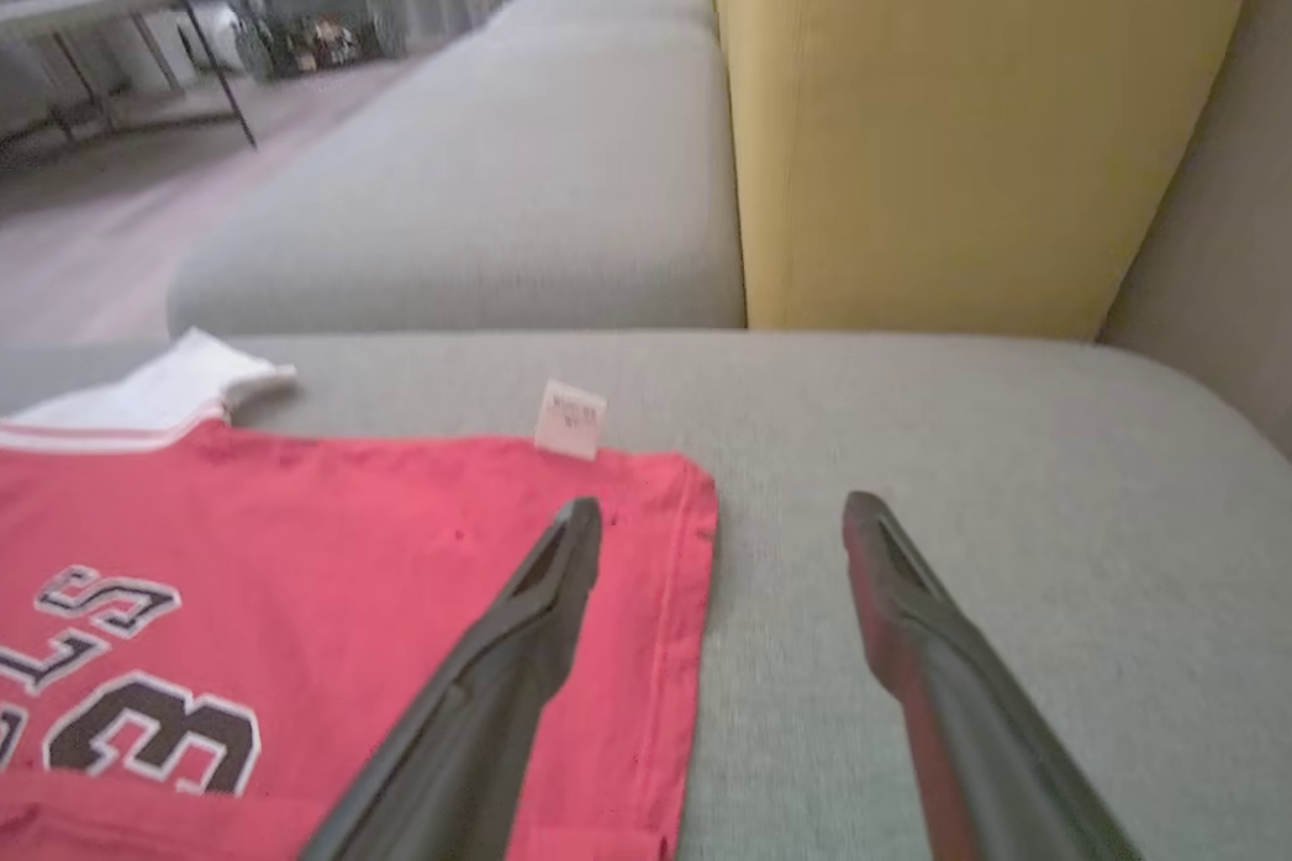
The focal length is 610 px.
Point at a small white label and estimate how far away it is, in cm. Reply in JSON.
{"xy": [571, 408], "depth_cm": 25.0}
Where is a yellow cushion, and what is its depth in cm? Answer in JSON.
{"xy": [966, 104], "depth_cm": 39.0}
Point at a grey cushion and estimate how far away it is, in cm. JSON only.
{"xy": [1170, 587], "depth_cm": 25.2}
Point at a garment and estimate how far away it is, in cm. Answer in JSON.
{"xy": [210, 585], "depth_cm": 24.4}
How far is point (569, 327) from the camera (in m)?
0.554
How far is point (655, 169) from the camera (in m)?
0.666
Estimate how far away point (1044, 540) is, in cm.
26.7
